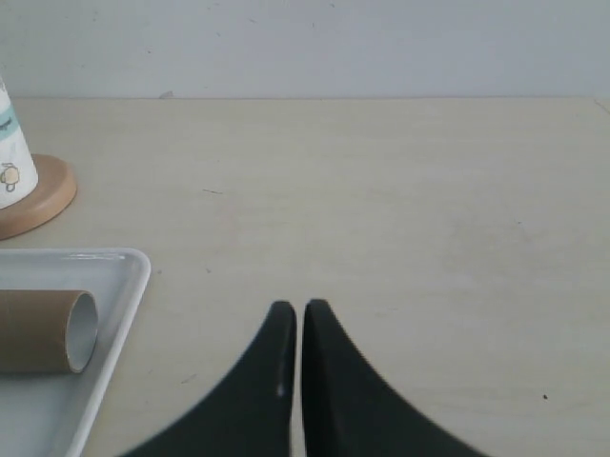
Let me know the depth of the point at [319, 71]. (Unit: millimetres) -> That's 647 millimetres.
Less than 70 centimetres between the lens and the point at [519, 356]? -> Yep
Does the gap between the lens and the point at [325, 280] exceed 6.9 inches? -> Yep
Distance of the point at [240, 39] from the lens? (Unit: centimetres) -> It's 62.5 centimetres away.
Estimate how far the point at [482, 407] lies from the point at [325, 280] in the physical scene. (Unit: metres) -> Around 0.142 metres.
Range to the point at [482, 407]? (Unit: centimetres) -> It's 28.7 centimetres away.
